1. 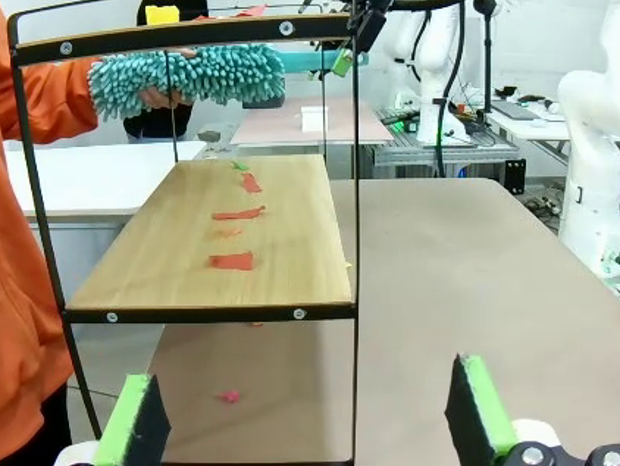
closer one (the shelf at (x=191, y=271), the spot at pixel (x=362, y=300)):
shelf at (x=191, y=271)
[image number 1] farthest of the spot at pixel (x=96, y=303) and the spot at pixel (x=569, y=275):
spot at pixel (x=569, y=275)
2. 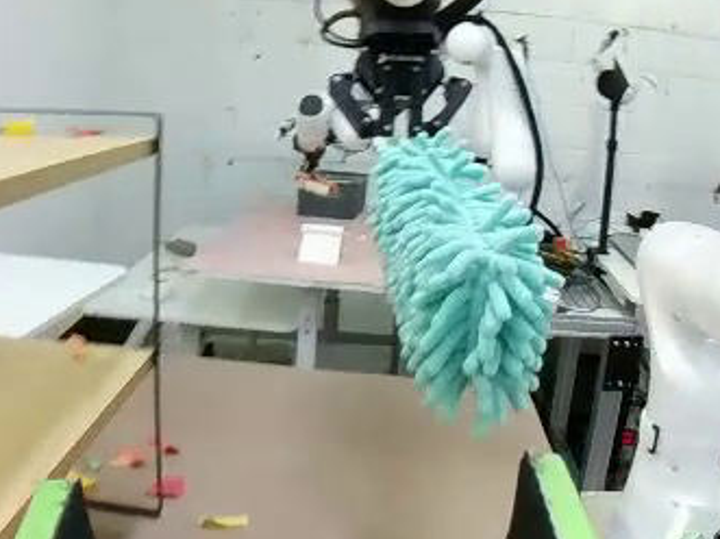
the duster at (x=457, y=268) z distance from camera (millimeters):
340
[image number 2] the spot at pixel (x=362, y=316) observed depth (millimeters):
2644
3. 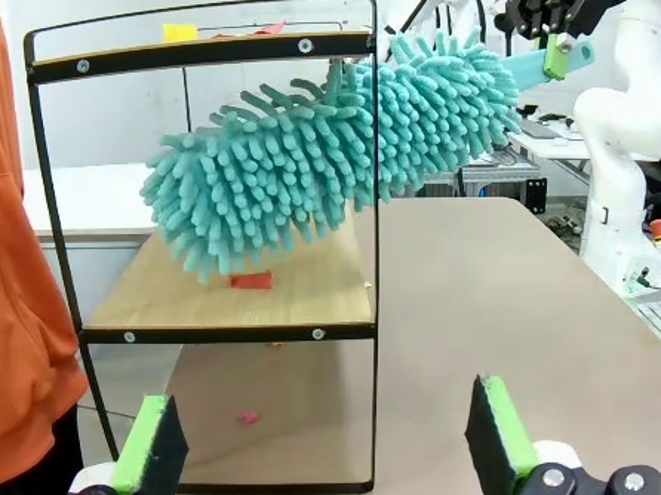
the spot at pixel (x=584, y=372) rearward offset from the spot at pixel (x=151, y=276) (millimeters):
119
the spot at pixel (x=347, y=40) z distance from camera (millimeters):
277
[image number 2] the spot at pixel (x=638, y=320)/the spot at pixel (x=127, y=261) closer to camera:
spot at pixel (x=638, y=320)
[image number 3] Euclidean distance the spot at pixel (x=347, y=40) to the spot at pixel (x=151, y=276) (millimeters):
246
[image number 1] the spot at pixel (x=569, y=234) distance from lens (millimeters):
999
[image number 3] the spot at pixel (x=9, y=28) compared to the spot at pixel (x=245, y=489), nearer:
spot at pixel (x=245, y=489)
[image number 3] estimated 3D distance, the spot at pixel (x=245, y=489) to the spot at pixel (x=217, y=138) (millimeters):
275
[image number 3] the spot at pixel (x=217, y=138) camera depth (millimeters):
307
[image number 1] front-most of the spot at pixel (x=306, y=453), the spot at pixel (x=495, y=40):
spot at pixel (x=306, y=453)
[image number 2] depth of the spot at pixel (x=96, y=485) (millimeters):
712
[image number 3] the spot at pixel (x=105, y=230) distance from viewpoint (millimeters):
1038
